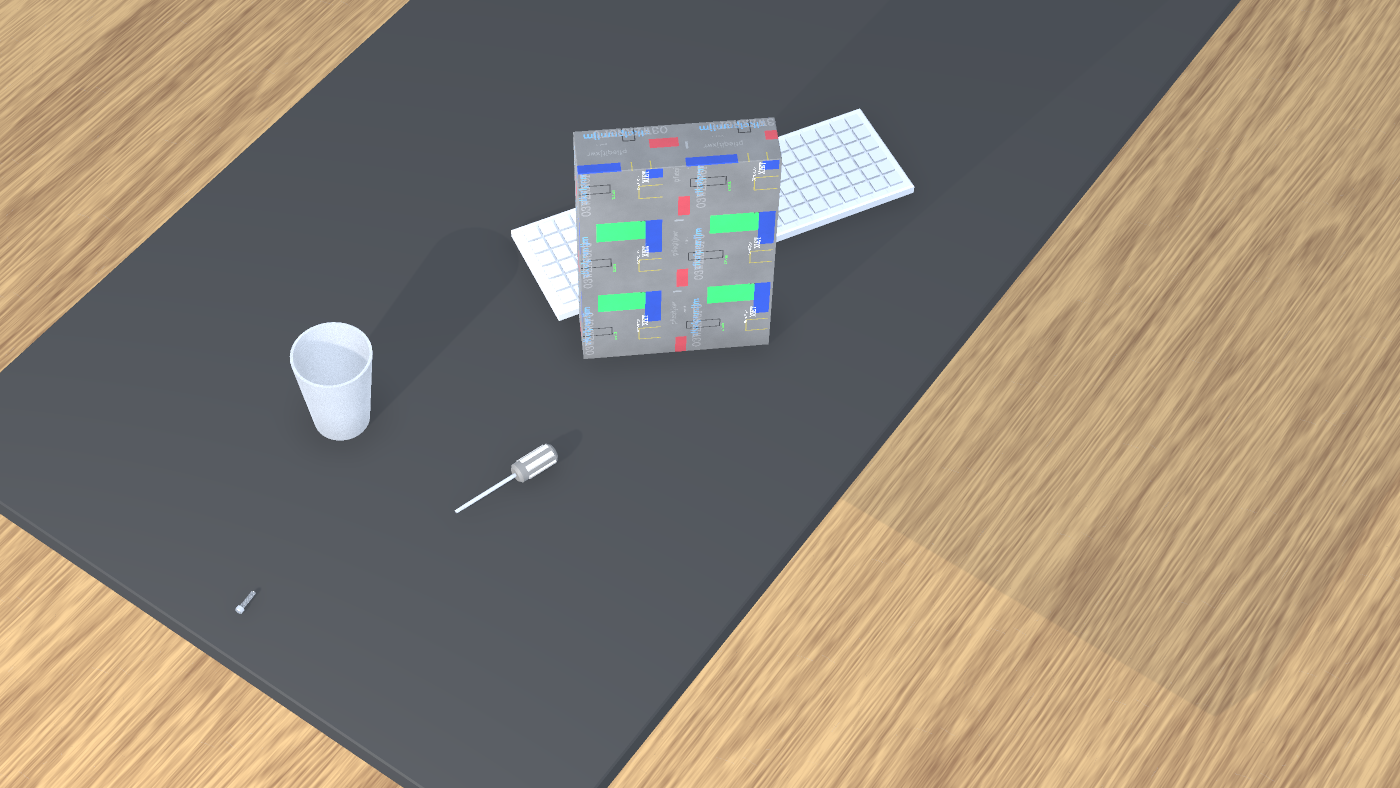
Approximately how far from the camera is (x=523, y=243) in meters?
2.607

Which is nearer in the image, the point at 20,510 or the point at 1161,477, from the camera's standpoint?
the point at 20,510

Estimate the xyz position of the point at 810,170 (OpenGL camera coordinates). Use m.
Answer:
(0.124, 0.250, -2.674)

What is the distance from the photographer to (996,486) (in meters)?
3.301

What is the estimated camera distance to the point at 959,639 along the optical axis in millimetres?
3157

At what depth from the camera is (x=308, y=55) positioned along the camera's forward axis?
3751 millimetres

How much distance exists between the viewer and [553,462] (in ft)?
8.010

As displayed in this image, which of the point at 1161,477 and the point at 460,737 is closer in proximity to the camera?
the point at 460,737

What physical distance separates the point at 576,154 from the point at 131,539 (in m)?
0.593

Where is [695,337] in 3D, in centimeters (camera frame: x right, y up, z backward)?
(-0.5, 6.0, -252.5)

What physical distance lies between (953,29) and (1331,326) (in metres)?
0.956

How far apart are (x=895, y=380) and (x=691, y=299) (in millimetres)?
238

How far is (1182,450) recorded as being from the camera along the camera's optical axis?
131.63 inches

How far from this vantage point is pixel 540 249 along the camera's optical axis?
259.9 centimetres

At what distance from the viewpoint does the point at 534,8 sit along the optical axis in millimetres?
2836

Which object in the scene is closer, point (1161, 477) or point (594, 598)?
point (594, 598)

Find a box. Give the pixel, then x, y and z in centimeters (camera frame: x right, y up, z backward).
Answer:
(676, 236), at (-2.3, 15.7, -238.6)

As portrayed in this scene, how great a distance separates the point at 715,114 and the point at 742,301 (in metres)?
0.344
